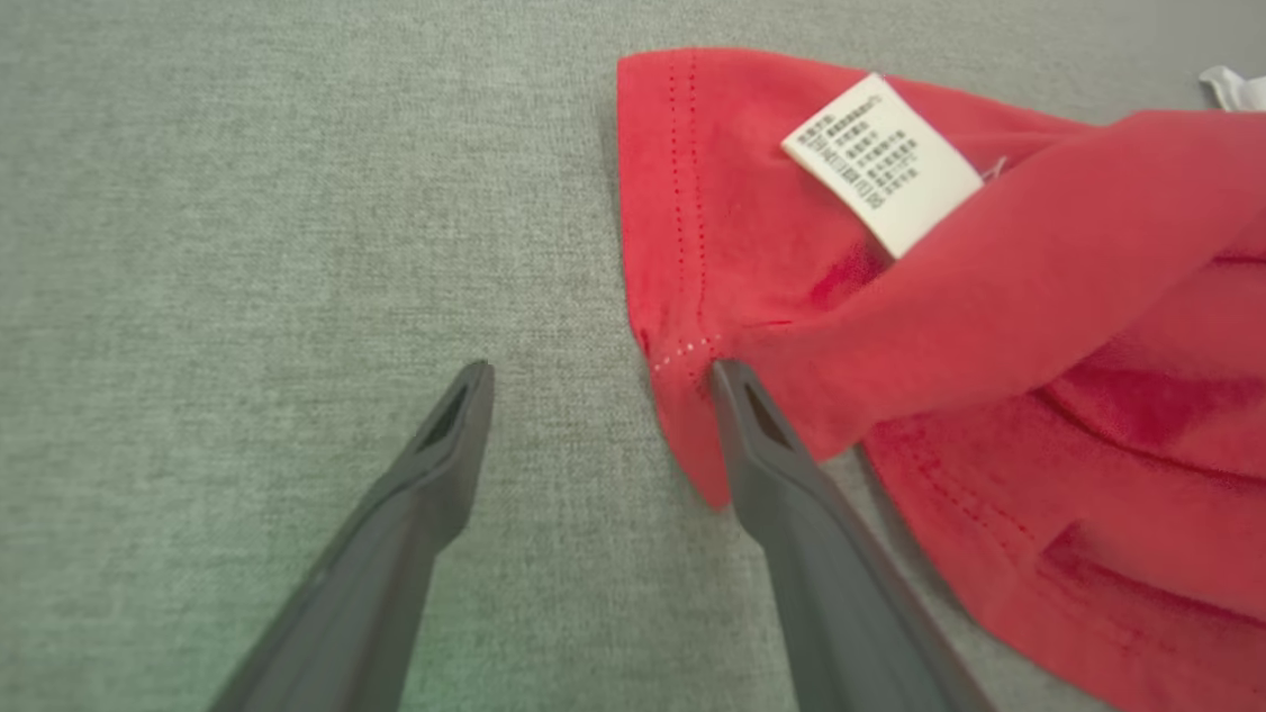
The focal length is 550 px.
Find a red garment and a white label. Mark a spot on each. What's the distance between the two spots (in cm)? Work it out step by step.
Red garment: pixel (1056, 360), depth ≈ 9.7 cm
White label: pixel (880, 162), depth ≈ 11.0 cm
Offset across the image ≈ 4.8 cm
Depth offset = 11.0 - 9.7 = 1.3 cm
Distance = √(offset across the image² + depth offset²) = √(4.8² + 1.3²) = 5.0 cm
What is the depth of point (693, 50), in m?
0.13
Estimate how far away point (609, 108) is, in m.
0.14
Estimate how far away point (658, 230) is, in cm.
12.3
